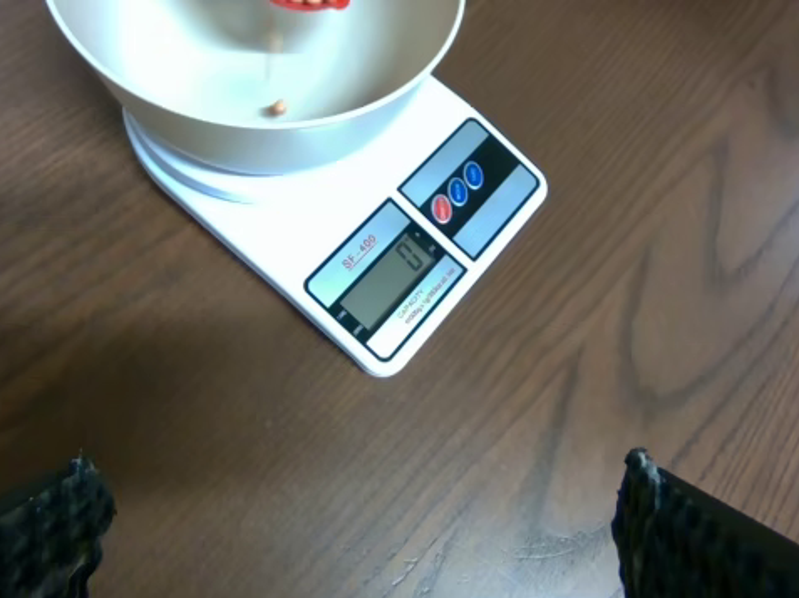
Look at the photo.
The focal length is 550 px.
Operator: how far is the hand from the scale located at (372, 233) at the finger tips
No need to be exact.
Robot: 19 centimetres
